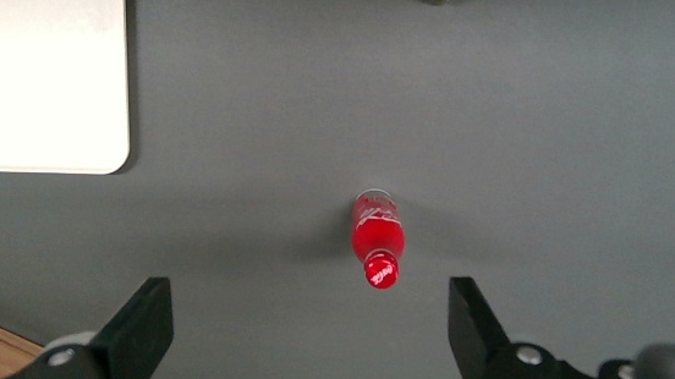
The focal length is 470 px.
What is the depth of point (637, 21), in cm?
53.9
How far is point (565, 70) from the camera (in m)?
0.55
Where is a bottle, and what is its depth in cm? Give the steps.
Location: (379, 236)
Edges: (352, 239), (404, 239)
Size in the image = 404 - 352 = 52 px
True size: about 4.8 cm
Depth = focal length * true size / size in the image = 470 * 4.8 / 52 = 43.4 cm
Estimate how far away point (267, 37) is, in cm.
55.4
